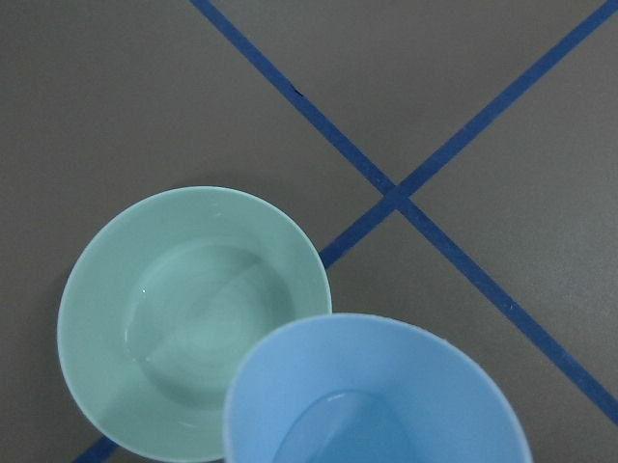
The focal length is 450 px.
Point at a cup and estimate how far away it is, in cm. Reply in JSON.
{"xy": [338, 388], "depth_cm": 16.5}
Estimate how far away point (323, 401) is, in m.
0.17
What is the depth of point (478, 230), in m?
0.26
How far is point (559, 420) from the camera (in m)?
0.23
